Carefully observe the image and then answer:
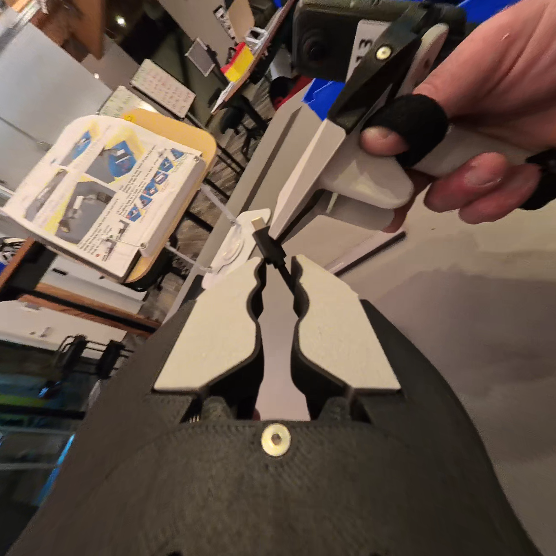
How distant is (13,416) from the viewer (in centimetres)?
435.7

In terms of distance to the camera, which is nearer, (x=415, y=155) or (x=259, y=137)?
(x=415, y=155)

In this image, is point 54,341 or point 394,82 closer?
point 394,82

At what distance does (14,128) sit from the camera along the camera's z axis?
3161 millimetres

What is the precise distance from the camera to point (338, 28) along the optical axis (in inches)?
6.26

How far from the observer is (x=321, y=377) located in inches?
2.59

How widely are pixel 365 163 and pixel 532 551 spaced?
0.453 ft

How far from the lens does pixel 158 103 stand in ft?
4.765

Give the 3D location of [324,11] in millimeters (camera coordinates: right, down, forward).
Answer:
(31, -176, 154)

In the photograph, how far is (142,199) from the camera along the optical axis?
1.445 ft

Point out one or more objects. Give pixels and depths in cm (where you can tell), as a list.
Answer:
- blue bin [322,93]: 36.2 cm
- black usb-c cable [269,245]
- white stand [237,243]: 54.3 cm

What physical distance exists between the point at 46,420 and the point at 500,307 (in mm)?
6455

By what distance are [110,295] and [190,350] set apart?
425.9 cm

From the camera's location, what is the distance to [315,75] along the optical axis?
0.621 feet

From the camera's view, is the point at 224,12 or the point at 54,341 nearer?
the point at 224,12

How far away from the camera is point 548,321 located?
15.8cm

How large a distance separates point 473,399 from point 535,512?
57mm

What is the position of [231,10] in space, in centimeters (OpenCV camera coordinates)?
(-39.3, -224.6, 196.1)
